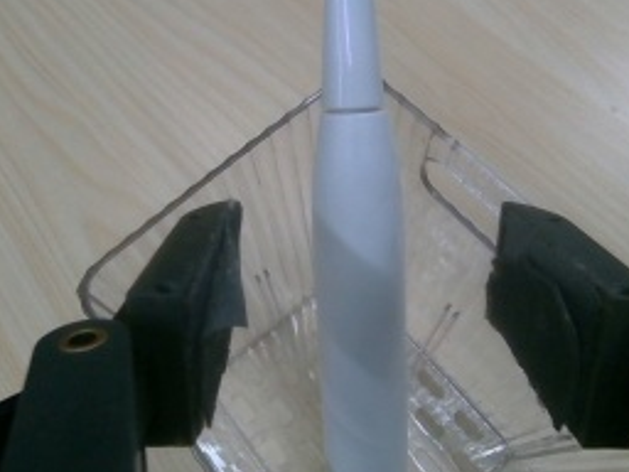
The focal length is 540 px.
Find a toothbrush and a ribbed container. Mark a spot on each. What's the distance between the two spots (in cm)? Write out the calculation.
Toothbrush: at (357, 195), depth ≈ 12.5 cm
Ribbed container: at (487, 448), depth ≈ 20.0 cm
Difference across the image ≈ 10.9 cm
Depth difference = 20.0 − 12.5 = 7.5 cm
Distance = √(difference across the image² + depth difference²) = √(10.9² + 7.5²) = 13.2 cm
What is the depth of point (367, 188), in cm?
12.5
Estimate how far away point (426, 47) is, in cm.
30.2
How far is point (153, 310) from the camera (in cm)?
6.9
